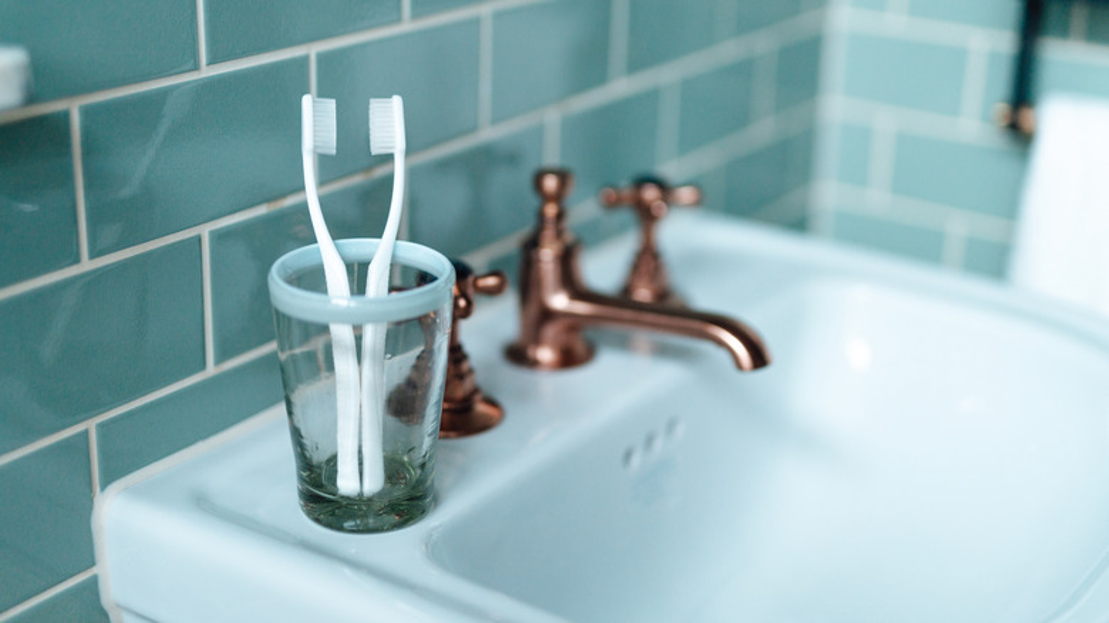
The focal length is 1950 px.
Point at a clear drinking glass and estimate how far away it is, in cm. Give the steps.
Position in the image: (400, 364)
Endpoints: (363, 239), (368, 529)
Size in the image = √((368 − 363)² + (529 − 239)²) = 290 px
True size ≈ 13.1 cm
Distance = focal length × true size ÷ size in the image = 1950 × 13.1 ÷ 290 = 88.1 cm
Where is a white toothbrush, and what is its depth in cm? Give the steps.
Position in the image: (337, 286)
Endpoints: (309, 96), (354, 494)
Size in the image = √((354 − 309)² + (494 − 96)²) = 401 px
True size ≈ 17.9 cm
Distance = focal length × true size ÷ size in the image = 1950 × 17.9 ÷ 401 = 87.0 cm
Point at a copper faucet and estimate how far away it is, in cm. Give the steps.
Position in the image: (587, 309)
Endpoints: (522, 266), (755, 369)
Size in the image = √((755 − 522)² + (369 − 266)²) = 255 px
True size ≈ 14.2 cm
Distance = focal length × true size ÷ size in the image = 1950 × 14.2 ÷ 255 = 108.6 cm
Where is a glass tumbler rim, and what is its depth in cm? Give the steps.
Position in the image: (357, 302)
Endpoints: (269, 289), (454, 280)
Size in the image = √((454 − 269)² + (289 − 280)²) = 185 px
True size ≈ 8.1 cm
Distance = focal length × true size ÷ size in the image = 1950 × 8.1 ÷ 185 = 85.4 cm
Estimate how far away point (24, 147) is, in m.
0.841
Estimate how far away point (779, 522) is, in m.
1.124
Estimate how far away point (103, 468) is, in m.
0.918
